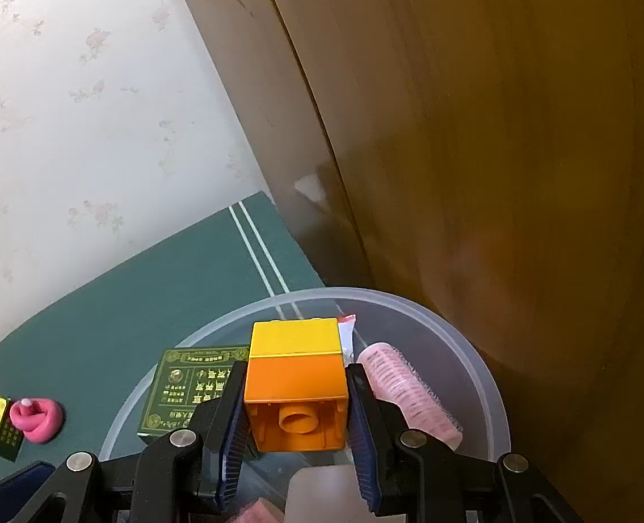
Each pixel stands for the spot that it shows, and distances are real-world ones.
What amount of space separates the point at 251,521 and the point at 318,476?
0.124 feet

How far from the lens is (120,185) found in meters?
0.540

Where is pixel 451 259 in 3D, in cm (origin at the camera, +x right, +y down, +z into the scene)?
(5.6, -0.1, 14.4)

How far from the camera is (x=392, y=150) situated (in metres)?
0.146

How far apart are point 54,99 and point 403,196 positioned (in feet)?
2.001

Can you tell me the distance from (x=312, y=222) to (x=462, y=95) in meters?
0.300

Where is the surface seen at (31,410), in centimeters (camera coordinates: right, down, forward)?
(-27.5, 14.0, 22.3)

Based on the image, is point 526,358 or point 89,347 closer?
point 526,358

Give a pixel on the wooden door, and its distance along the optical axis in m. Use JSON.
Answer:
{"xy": [549, 151], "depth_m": 0.069}

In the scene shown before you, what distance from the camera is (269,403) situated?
0.317 feet

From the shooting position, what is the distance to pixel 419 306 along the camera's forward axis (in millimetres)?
188

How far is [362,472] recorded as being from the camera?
77mm

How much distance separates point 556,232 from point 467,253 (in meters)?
0.052

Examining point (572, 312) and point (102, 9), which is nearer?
point (572, 312)

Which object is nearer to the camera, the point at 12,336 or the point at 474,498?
the point at 474,498

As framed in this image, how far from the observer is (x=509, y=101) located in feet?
0.238

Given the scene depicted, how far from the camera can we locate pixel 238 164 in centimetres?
60.7

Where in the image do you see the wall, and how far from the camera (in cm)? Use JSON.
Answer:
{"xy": [27, 84], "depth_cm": 38.2}

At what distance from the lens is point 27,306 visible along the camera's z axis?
0.544 meters
